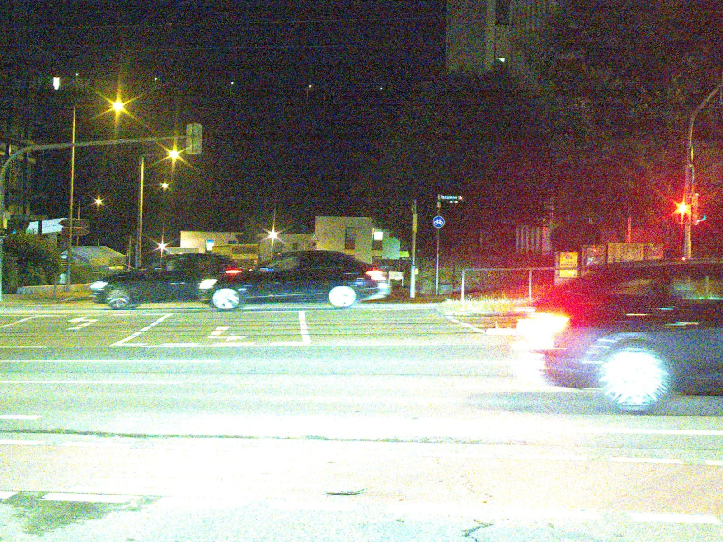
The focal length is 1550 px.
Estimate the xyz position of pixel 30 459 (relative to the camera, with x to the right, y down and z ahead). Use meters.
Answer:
(-2.38, 1.35, 11.18)

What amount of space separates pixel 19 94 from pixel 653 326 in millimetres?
65598

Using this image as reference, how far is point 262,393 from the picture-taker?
16.3 m

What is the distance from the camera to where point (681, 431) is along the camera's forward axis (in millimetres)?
13604

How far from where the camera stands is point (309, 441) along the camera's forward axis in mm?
12470

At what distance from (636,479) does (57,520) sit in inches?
163

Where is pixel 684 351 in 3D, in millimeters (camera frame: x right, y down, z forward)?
(3027, 752, 14470)

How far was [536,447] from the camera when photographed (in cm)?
1244

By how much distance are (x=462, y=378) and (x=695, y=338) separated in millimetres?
4273

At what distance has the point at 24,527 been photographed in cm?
849

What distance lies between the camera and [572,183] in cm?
5479

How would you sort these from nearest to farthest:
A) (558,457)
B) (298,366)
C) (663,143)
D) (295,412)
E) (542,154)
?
(558,457) → (295,412) → (298,366) → (663,143) → (542,154)

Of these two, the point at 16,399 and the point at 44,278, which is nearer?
the point at 16,399

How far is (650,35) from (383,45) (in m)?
26.0

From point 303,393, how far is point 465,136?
140 feet

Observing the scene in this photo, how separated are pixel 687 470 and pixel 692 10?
42.8m

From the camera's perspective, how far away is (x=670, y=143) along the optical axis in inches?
2025

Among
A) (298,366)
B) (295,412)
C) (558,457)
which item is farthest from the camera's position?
(298,366)

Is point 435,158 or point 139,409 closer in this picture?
point 139,409

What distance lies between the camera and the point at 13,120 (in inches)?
2969

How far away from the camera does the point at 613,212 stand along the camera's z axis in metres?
50.9

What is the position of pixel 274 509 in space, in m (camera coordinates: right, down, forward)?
(-0.51, 1.41, 9.20)

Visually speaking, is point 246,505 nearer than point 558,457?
Yes
